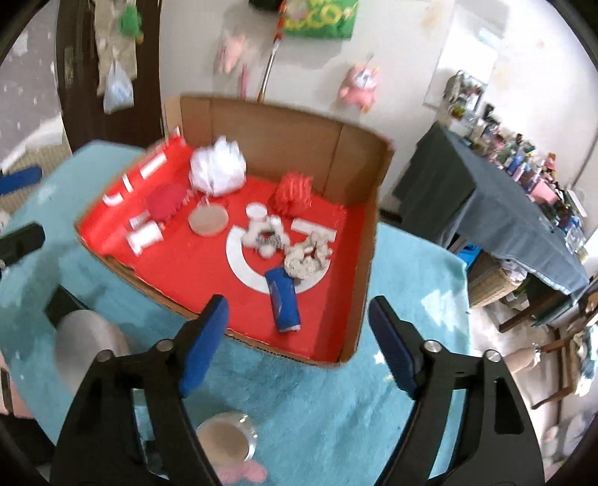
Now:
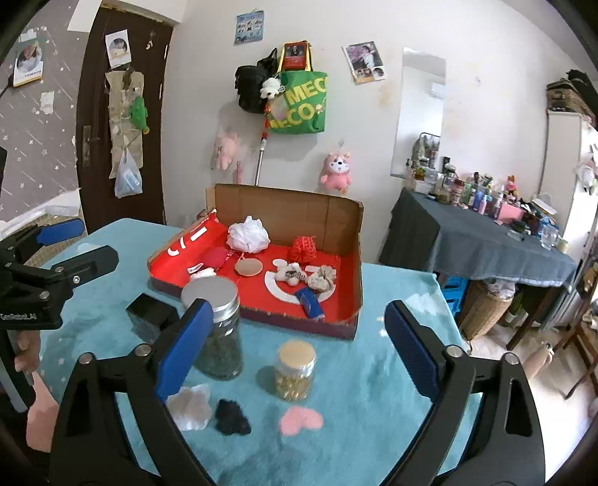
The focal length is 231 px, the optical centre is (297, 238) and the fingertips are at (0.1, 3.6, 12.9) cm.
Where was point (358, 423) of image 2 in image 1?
[308, 483]
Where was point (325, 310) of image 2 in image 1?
[303, 313]
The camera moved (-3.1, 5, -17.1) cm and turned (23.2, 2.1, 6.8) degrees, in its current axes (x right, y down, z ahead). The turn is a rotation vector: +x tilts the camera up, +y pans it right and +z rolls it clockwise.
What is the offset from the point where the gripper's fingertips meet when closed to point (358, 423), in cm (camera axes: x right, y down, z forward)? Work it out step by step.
Same point in image 1: (308, 483)
Lens distortion: too large to triangulate
Depth by eye ≈ 19.4 cm
Right of the camera ≈ 7.0 cm
Down from the camera ≈ 21.2 cm
From the fingertips = (right, down, depth) - fingertips = (7.0, 21.2, 19.4) - (0.1, 3.6, 12.9) = (6.9, 17.6, 6.5) cm
Between the fingers? no
